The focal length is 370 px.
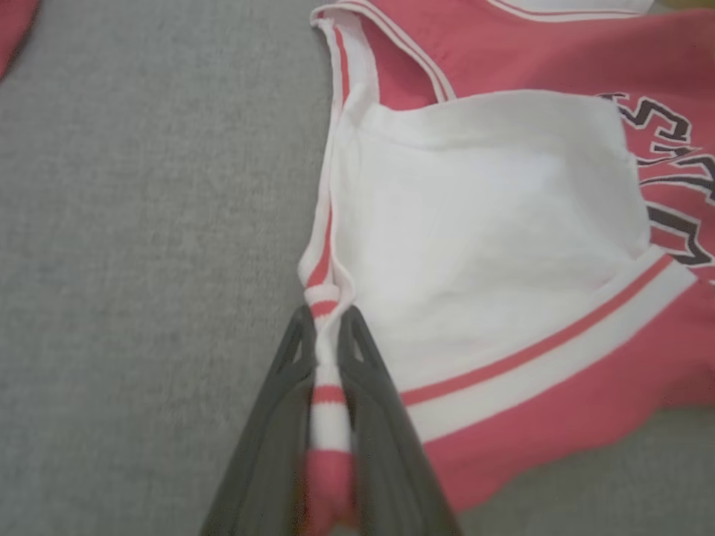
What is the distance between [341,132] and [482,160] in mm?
56

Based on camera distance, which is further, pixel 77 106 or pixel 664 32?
pixel 664 32

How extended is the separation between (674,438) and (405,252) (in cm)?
12.3

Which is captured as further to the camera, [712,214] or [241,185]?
[712,214]

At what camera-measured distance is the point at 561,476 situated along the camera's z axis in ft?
0.396

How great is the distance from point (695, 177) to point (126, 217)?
0.758 feet

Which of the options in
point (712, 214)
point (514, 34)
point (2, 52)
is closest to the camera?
point (2, 52)

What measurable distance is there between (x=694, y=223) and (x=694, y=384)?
0.223ft

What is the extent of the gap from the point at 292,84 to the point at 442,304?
110 mm

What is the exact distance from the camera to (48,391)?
0.296 feet

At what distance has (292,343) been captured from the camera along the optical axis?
0.088 metres

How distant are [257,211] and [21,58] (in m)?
0.115

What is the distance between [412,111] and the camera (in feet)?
0.495

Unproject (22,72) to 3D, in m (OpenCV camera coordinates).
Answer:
(-0.127, -0.075, 0.126)

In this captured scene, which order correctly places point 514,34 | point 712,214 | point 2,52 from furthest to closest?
1. point 514,34
2. point 712,214
3. point 2,52

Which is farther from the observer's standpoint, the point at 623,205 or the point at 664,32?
the point at 664,32

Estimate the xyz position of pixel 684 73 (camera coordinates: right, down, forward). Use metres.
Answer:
(0.166, -0.099, 0.193)

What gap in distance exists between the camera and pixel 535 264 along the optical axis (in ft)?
0.430

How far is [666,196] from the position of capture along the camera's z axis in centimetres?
15.9

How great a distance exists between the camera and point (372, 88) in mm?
156

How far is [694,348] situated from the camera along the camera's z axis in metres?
0.130

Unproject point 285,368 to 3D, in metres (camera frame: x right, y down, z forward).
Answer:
(-0.016, 0.022, 0.080)

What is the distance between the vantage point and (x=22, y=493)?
0.081 meters
